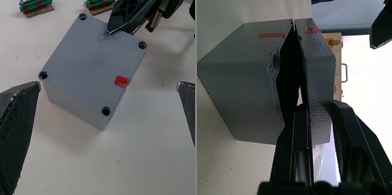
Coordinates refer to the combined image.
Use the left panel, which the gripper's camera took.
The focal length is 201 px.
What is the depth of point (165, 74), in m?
0.242
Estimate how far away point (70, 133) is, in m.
0.200
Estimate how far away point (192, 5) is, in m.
0.202
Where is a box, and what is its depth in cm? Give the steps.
Position in the image: (90, 83)
Edge pixels: (55, 48), (126, 88)
Span in the image = √((126 − 55)² + (88 − 48)²) = 81 px
Real span ≈ 7.1 cm
Depth = focal length × real span / span in the image = 201 × 7.1 / 81 = 17.6 cm
